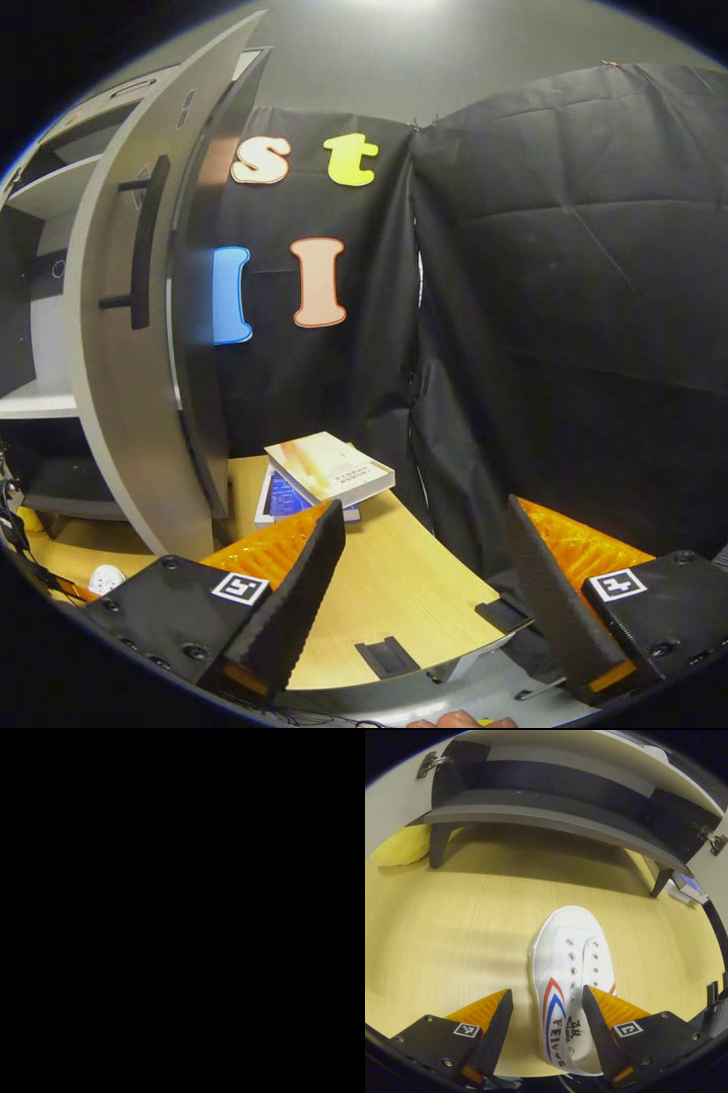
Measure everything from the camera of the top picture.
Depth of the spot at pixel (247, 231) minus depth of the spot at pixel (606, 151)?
44.8 cm
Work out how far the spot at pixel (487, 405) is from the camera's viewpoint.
80.3 cm
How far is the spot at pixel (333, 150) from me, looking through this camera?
90.0 cm
